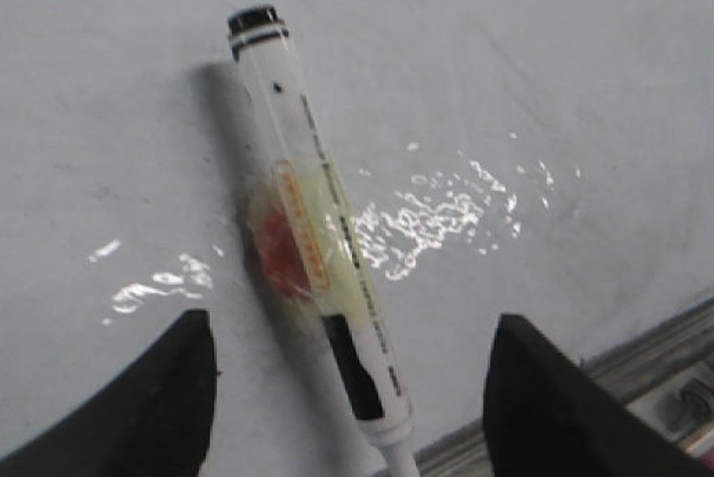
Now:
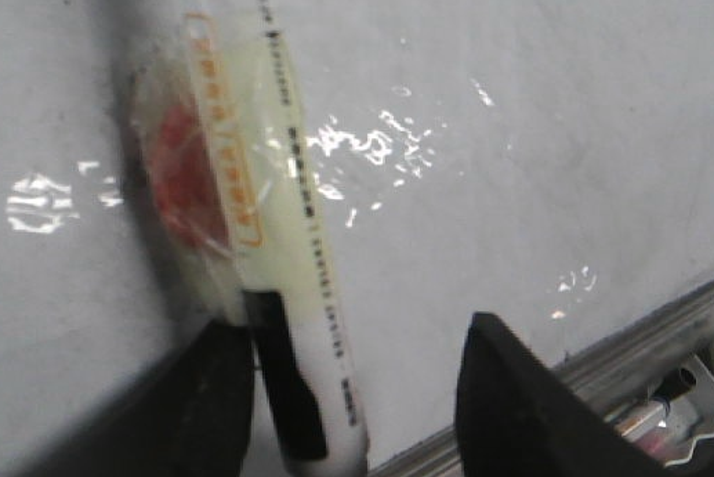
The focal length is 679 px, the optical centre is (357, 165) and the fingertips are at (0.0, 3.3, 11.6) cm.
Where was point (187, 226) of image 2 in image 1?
[284, 282]
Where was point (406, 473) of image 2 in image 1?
[454, 449]
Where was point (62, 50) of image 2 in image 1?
[206, 187]
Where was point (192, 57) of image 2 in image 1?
[281, 184]
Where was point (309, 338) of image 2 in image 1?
[364, 341]
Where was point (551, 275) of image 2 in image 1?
[559, 300]
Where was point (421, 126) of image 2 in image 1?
[437, 201]
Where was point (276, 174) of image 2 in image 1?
[334, 245]
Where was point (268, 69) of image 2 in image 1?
[325, 185]
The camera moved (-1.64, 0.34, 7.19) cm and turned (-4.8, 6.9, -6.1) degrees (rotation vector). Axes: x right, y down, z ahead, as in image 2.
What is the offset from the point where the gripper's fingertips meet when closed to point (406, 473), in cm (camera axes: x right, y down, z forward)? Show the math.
Match in image 1: (454, 449)
Lens distortion: small
Without the rotation = (454, 449) rotated by (4.8, -6.9, 6.1) degrees = (343, 387)
Shift in y = 387 − 473 = -86 px
Pixels from centre = 387 − 165 = 222 px
Depth = (focal length × move down − pixels from centre × move ahead) ÷ shift = (679 × 0.34 − 222 × 7.19) ÷ (-86) = (230.86 − 1596.18) ÷ (-86) = -1365.32 ÷ (-86) = 15.9 cm
Right of the camera = (x − centre x) × depth ÷ focal length = (406 − 357) × 15.9 ÷ 679 = 1.1 cm
Down from the camera = (y − centre y) × depth ÷ focal length = (473 − 165) × 15.9 ÷ 679 = 7.2 cm
Offset = (right, down, depth) − fingertips = (1.1, 7.2, 15.9) − (0.0, 3.3, 11.6) = (1.1, 3.9, 4.3) cm
If I closed now, would that point be between the fingertips? no
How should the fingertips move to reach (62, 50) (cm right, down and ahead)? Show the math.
Match in image 1: (206, 187)
Lens distortion: small
Without the rotation = (206, 187) rotated by (4.8, -6.9, 6.1) degrees = (119, 109)
Shift in y = 109 − 50 = 59 px
Pixels from centre = 109 − 165 = -56 px
Depth = (focal length × move down − pixels from centre × move ahead) ÷ shift = (679 × 0.34 − (-56) × 7.19) ÷ 59 = (230.86 − (-402.64)) ÷ 59 = 633.5 ÷ 59 = 10.7 cm
Right of the camera = (x − centre x) × depth ÷ focal length = (62 − 357) × 10.7 ÷ 679 = -4.6 cm
Down from the camera = (y − centre y) × depth ÷ focal length = (50 − 165) × 10.7 ÷ 679 = -1.8 cm
Offset = (right, down, depth) − fingertips = (-4.6, -1.8, 10.7) − (0.0, 3.3, 11.6) = (-4.6, -5.1, -0.9) cm
If I closed now, would that point be between the fingertips? no
